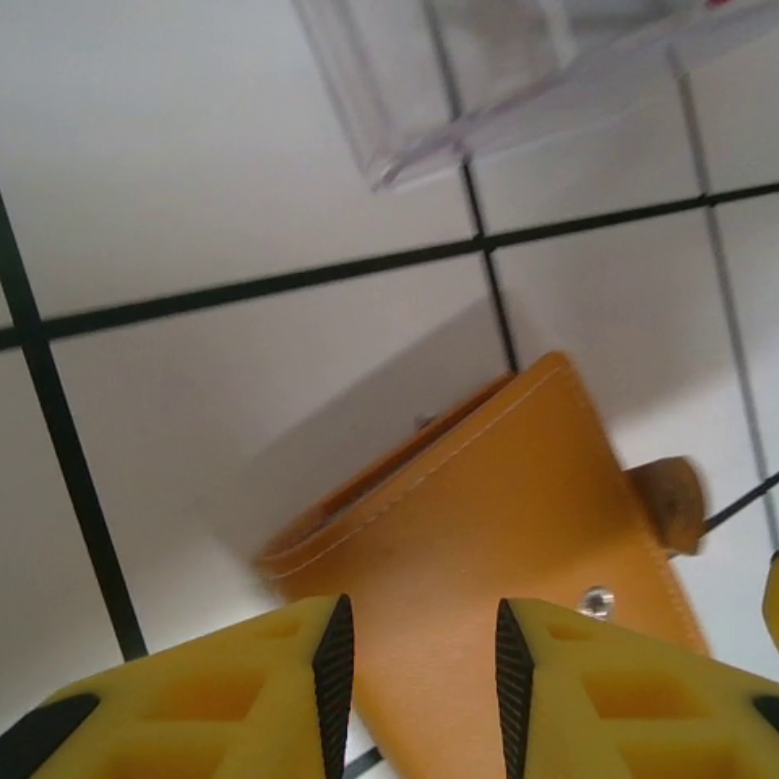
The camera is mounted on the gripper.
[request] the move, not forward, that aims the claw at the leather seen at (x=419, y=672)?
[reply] 0.001 m to the left, then 0.031 m down
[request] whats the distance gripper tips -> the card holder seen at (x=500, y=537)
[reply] 0.040 m
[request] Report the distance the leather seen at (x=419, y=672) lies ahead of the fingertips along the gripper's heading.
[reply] 0.018 m
